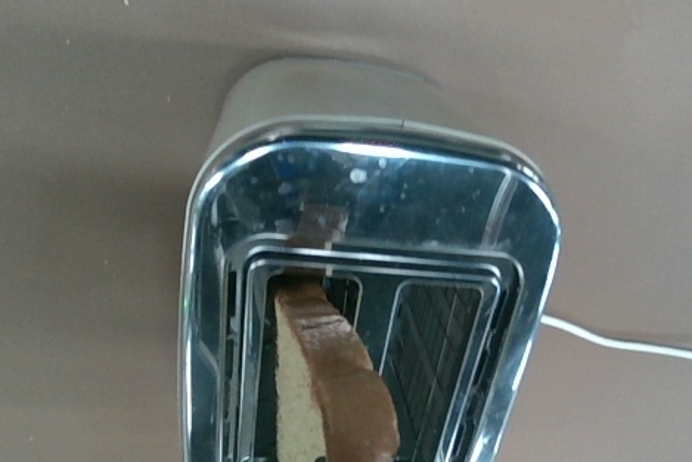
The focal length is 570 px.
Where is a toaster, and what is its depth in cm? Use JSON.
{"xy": [343, 176], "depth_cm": 20.5}
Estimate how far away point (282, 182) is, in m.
0.202
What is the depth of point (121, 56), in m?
0.334
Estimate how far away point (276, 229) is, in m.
0.208
